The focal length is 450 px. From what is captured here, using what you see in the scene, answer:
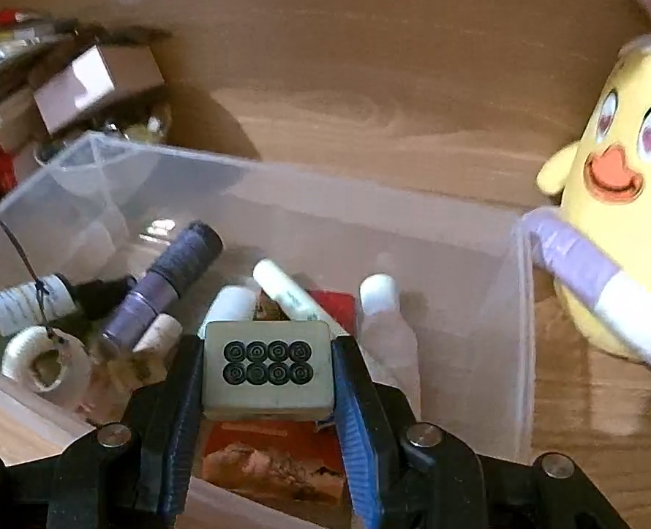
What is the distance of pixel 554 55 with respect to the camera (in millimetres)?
251

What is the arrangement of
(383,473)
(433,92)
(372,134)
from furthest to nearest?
(372,134) > (433,92) > (383,473)

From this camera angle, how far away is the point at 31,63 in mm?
249

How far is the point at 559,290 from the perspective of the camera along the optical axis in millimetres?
233

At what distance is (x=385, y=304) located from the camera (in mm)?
231

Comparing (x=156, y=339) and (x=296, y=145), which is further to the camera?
(x=296, y=145)

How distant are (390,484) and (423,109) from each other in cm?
27.7

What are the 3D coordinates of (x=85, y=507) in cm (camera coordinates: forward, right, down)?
(5.6, -3.6, 3.9)

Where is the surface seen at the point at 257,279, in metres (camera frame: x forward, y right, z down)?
(0.251, -0.038, 0.009)

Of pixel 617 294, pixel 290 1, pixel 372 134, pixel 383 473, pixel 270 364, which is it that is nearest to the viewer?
pixel 383 473

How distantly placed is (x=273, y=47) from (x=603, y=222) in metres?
0.238

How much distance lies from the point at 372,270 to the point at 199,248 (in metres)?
0.097

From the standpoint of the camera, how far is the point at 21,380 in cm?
15.4

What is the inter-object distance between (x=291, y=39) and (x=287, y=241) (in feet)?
0.477

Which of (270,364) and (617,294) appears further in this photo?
(617,294)

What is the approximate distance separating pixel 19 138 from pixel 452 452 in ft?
1.125

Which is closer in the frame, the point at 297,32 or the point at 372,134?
the point at 297,32

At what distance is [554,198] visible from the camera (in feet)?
1.027

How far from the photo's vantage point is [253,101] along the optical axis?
0.322 meters

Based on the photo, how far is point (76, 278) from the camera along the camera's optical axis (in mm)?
250

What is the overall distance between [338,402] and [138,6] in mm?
319

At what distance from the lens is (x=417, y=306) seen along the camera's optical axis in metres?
0.255

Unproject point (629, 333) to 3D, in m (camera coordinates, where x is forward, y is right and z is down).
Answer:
(0.162, 0.132, 0.031)
